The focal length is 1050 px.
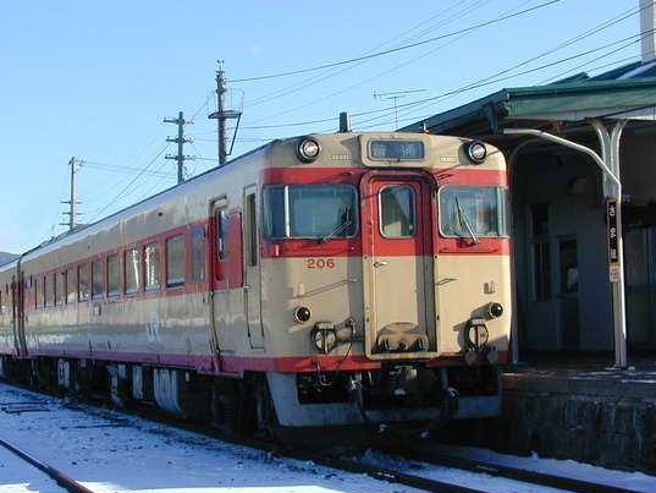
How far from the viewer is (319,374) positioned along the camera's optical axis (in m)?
10.1

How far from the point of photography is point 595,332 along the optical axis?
1655 cm

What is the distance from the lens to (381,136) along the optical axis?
10458mm

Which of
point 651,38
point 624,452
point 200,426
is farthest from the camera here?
point 651,38

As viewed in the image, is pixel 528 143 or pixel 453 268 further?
pixel 528 143

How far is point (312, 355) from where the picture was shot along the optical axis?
992 centimetres

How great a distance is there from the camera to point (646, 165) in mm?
15456

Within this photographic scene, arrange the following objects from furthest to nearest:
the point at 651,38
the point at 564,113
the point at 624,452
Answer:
the point at 651,38
the point at 564,113
the point at 624,452

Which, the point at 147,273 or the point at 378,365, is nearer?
the point at 378,365

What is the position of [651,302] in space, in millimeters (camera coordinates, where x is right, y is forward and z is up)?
(4862, 15866, -844)

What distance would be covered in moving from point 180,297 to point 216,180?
1.92m

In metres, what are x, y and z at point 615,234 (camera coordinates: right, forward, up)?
(3.24, 11.89, 0.14)

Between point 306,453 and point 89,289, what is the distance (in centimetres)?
806

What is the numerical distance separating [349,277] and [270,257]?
2.60ft

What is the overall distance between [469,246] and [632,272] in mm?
6549

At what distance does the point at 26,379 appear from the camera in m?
25.7

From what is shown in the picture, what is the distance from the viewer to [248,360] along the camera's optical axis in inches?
418

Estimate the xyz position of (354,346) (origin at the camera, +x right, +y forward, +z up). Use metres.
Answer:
(0.26, 10.04, -0.96)

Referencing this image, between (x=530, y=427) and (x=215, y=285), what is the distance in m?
3.67

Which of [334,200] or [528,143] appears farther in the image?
[528,143]

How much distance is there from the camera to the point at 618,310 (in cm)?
1183

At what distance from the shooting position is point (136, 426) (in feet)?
48.9

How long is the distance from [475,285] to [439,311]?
1.72ft
